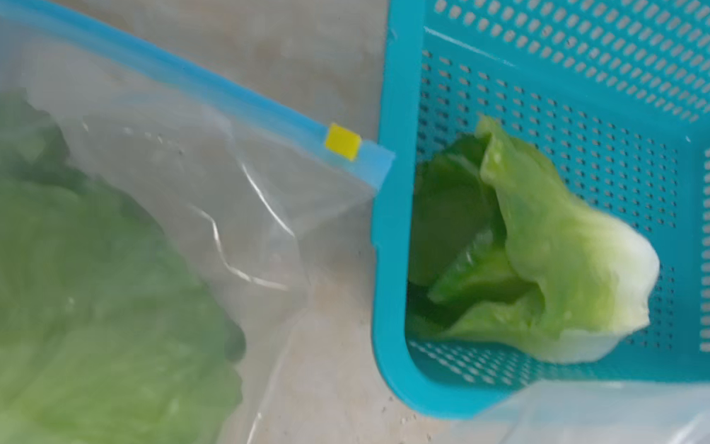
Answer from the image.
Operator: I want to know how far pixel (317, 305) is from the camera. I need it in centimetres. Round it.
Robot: 28 centimetres
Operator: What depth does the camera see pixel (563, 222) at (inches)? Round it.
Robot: 9 inches
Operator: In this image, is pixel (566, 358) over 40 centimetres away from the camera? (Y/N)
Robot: N
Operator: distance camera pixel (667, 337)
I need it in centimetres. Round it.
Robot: 35 centimetres
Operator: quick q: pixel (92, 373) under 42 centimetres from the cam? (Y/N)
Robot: Y
